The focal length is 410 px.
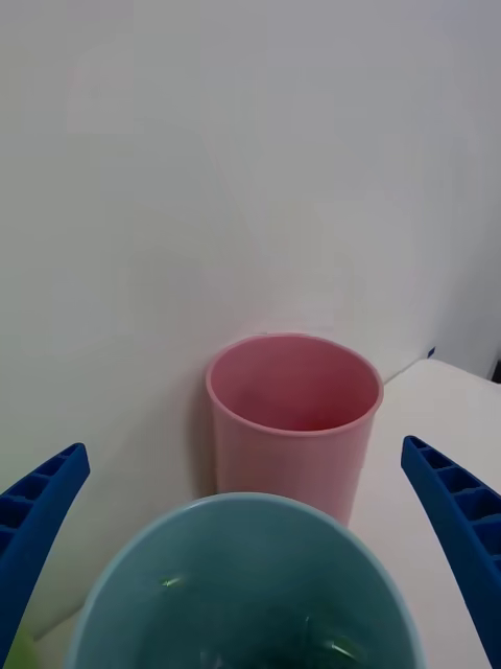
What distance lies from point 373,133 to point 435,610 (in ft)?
1.666

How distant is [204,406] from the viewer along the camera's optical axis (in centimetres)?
43.2

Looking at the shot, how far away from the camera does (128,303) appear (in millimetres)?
327

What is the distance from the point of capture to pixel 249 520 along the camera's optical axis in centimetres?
26.8

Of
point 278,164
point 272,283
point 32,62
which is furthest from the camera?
point 272,283

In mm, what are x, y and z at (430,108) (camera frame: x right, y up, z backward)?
(229, 288, -514)

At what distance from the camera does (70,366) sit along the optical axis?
314 mm

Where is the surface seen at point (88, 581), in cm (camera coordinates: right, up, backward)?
(-16.3, -24.9, -41.3)

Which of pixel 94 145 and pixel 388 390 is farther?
pixel 388 390

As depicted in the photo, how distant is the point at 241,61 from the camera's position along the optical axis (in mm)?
315

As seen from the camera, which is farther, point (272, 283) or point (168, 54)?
point (272, 283)

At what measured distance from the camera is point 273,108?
13.84 inches

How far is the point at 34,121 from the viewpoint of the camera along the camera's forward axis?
0.789ft

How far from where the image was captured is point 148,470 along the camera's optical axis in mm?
413

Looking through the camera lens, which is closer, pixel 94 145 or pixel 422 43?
pixel 94 145

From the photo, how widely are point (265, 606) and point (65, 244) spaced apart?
0.295m

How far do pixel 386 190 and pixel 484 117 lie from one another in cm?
26.5

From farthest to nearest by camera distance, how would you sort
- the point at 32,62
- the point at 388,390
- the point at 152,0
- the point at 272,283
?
the point at 388,390 → the point at 272,283 → the point at 152,0 → the point at 32,62

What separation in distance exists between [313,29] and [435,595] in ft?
1.823

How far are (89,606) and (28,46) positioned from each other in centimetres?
30.0

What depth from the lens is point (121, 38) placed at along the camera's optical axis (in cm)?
25.5

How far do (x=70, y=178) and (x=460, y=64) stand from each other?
1.741 ft

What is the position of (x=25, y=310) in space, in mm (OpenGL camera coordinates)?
(-151, 17, -276)
